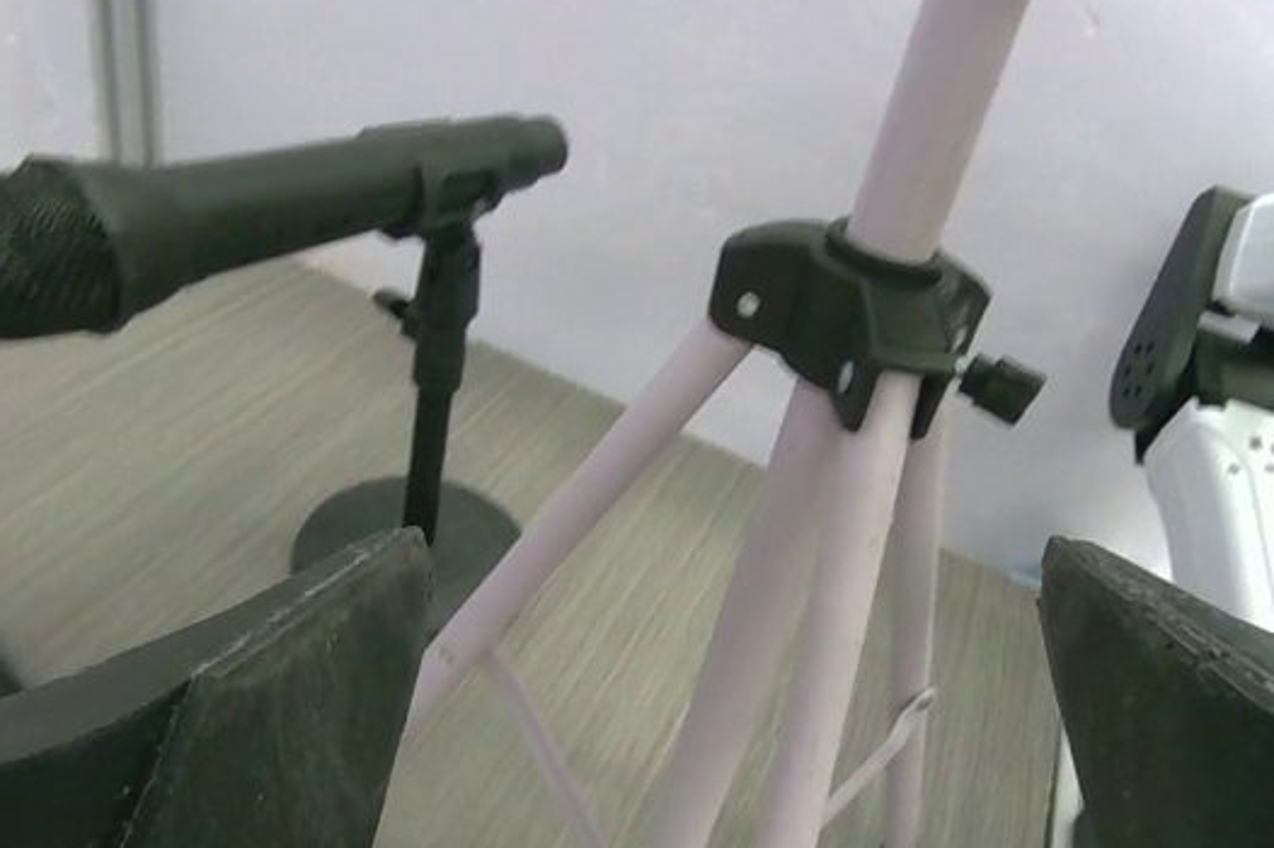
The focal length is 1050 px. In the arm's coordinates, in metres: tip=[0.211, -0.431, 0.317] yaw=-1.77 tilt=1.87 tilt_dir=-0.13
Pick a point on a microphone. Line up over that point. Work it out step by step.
Microphone: at (61, 243)
Where the gripper would land: below the picture
Error right in the picture ≈ -0.165 m
Error up in the picture ≈ 0.137 m
Picture right, in the arm's axes = (cos(yaw), sin(yaw)) = (cos(-1.77), sin(-1.77)) = (-0.198, -0.980)
Picture up, in the arm's axes = (-sin(yaw), cos(yaw)) = (0.980, -0.198)
Move = error right · picture right + error up · picture up = -0.165 · (-0.198, -0.980) + 0.137 · (0.980, -0.198) = (0.167, 0.135) m
New position = tip + move = (0.211, -0.431) + (0.167, 0.135) = (0.378, -0.296) m
Distance to move = √(0.167² + 0.135²) = 0.215 m
Lined up already (within 0.02 m)? 0.215 ≥ 0.02, so no
